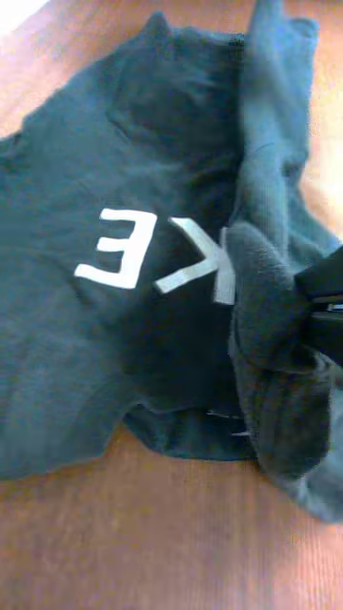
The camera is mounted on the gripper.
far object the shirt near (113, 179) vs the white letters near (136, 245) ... shirt
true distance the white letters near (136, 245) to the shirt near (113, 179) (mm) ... 93
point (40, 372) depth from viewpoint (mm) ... 211
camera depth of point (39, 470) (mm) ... 181
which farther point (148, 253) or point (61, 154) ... point (61, 154)
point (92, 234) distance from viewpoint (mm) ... 278
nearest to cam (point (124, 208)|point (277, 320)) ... point (277, 320)
